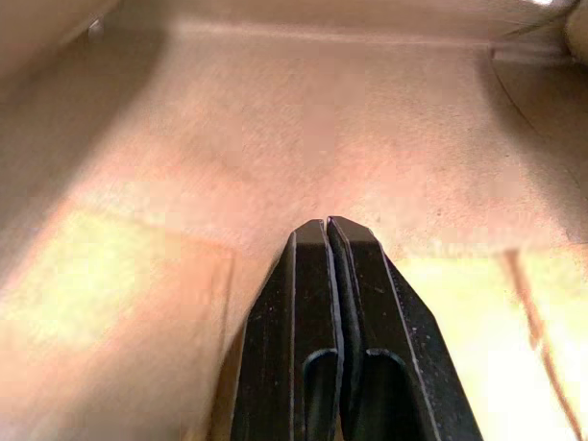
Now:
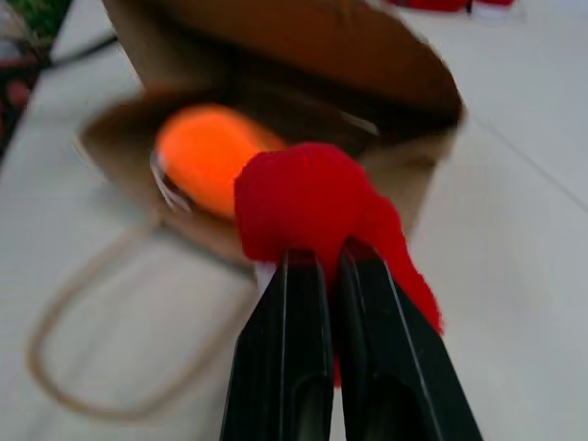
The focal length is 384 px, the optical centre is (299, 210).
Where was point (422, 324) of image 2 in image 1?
on the gripper
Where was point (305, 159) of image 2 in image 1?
moved
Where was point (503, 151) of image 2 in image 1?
out of view
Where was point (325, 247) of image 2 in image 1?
moved
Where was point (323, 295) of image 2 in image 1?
on the gripper
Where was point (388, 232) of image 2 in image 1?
on the gripper
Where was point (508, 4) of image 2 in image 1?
out of view
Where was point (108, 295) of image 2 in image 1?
out of view
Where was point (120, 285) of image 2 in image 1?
out of view
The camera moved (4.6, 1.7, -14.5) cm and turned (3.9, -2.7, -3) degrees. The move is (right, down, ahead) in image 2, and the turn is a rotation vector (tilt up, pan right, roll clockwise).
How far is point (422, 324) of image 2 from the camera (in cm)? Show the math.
In image 1: it moves with the camera, so can't triangulate
Depth ≈ 6.3 cm
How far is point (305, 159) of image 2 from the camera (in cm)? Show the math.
In image 1: it moved, so can't triangulate
Depth ≈ 9.3 cm
